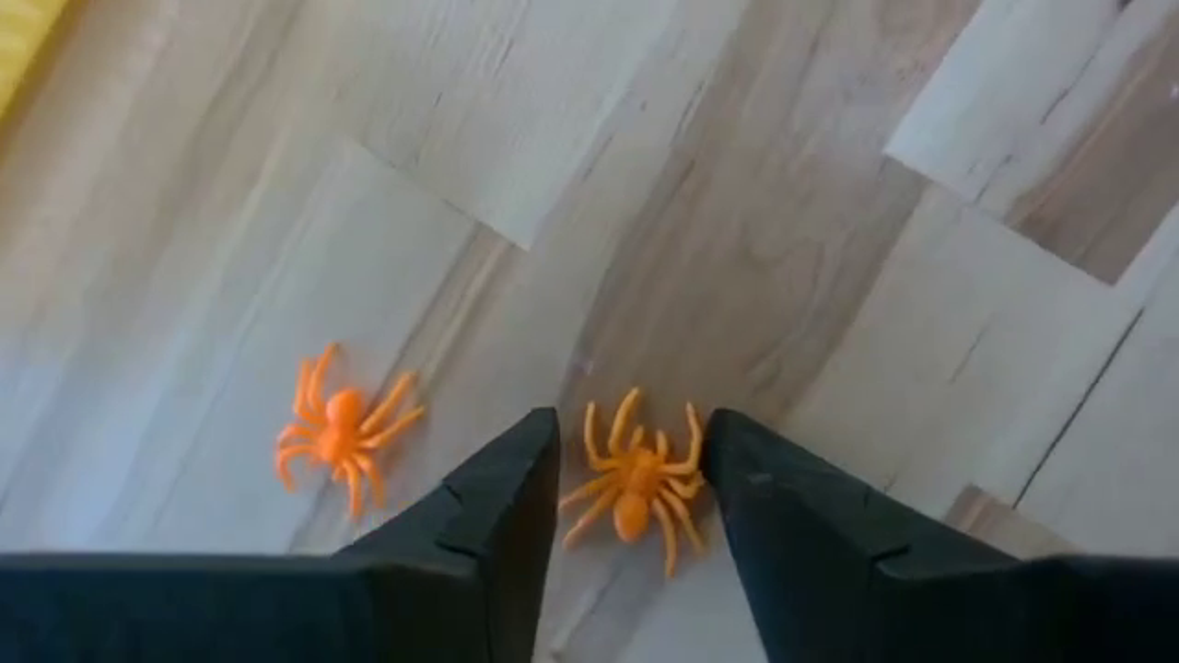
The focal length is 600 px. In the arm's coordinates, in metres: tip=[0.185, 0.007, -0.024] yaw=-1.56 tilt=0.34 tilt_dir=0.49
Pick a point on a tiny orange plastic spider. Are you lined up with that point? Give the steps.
Tiny orange plastic spider: pixel (634, 487)
Where the gripper would land: (648, 440)
Offset right in the image ≈ -0.001 m
Offset up in the image ≈ -0.005 m
Image right, in the arm's axes = (cos(yaw), sin(yaw)) = (cos(-1.56), sin(-1.56)) = (0.011, -1.000)
Image up, in the arm's axes = (-sin(yaw), cos(yaw)) = (1.000, 0.011)
Move = offset right × image right + offset up × image up = -0.001 × (0.011, -1.000) + (-0.005) × (1.000, 0.011) = (-0.005, 0.001) m
Goal = tip + move = (0.185, 0.007) + (-0.005, 0.001) = (0.180, 0.008) m
Length of the move = √((-0.005)² + 0.001²) = 0.005 m
Lined up (within 0.02 m)? 0.005 < 0.02, so yes
